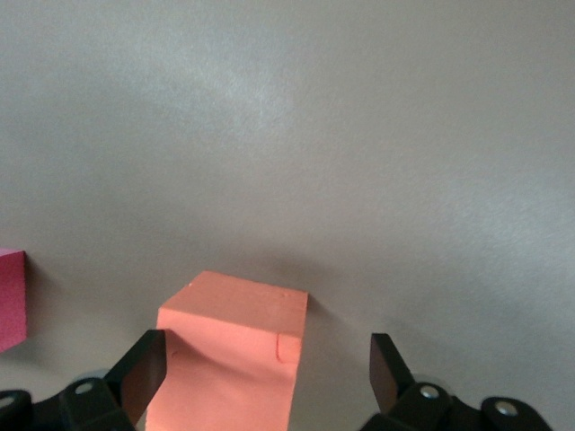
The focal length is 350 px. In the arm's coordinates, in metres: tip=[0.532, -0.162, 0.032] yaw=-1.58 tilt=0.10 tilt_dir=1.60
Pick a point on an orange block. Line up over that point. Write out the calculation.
Orange block: at (234, 334)
Going straight down, the gripper lands at: (268, 350)
Error right in the picture ≈ -0.011 m
Error up in the picture ≈ 0.017 m
Picture right, in the arm's axes = (cos(yaw), sin(yaw)) = (cos(-1.58), sin(-1.58)) = (-0.009, -1.000)
Picture up, in the arm's axes = (-sin(yaw), cos(yaw)) = (1.000, -0.009)
Move = error right · picture right + error up · picture up = -0.011 · (-0.009, -1.000) + 0.017 · (1.000, -0.009) = (0.017, 0.011) m
New position = tip + move = (0.532, -0.162) + (0.017, 0.011) = (0.549, -0.151) m
Distance to move = √(0.017² + 0.011²) = 0.02025 m
Lined up already (within 0.02 m)? 0.02025 ≥ 0.02, so no
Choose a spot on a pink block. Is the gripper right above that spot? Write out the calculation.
Pink block: at (13, 287)
Going straight down, the gripper lands at: (268, 350)
Error right in the picture ≈ -0.163 m
Error up in the picture ≈ 0.019 m
Picture right, in the arm's axes = (cos(yaw), sin(yaw)) = (cos(-1.58), sin(-1.58)) = (-0.009, -1.000)
Picture up, in the arm's axes = (-sin(yaw), cos(yaw)) = (1.000, -0.009)
Move = error right · picture right + error up · picture up = -0.163 · (-0.009, -1.000) + 0.019 · (1.000, -0.009) = (0.020, 0.163) m
New position = tip + move = (0.532, -0.162) + (0.020, 0.163) = (0.552, 0.001) m
Distance to move = √(0.020² + 0.163²) = 0.164 m
Lined up (within 0.02 m)? 0.164 ≥ 0.02, so no
